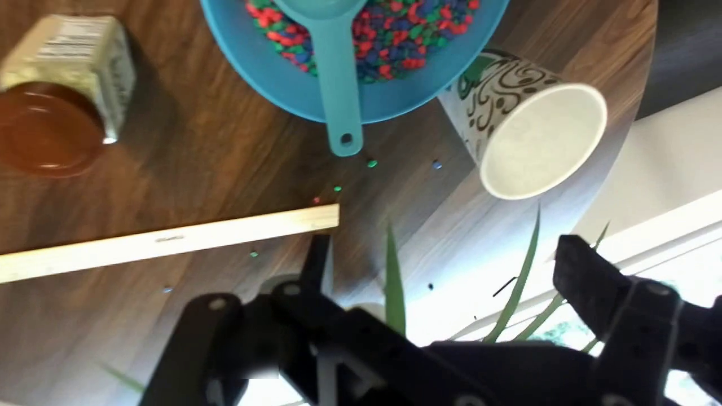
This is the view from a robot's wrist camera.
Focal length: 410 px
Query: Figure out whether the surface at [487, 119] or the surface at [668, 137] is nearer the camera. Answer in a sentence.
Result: In the comparison between the surface at [668, 137] and the surface at [487, 119], the closer to the camera is the surface at [487, 119].
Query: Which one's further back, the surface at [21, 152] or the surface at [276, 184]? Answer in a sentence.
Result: Between the surface at [21, 152] and the surface at [276, 184], the more distant from the lens is the surface at [276, 184].
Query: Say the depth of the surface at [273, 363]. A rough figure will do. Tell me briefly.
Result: The camera depth at the surface at [273, 363] is 0.11 m.
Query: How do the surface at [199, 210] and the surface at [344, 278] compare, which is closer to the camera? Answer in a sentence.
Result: Between the surface at [199, 210] and the surface at [344, 278], the one that comes first in depth is the surface at [199, 210].
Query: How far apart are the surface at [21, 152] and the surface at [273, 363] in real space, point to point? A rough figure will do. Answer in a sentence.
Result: As the crow flies, the surface at [21, 152] to the surface at [273, 363] is 0.16 m.
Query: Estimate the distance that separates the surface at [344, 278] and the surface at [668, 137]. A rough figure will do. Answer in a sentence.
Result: The surface at [344, 278] and the surface at [668, 137] sit about 1.08 m from each other.
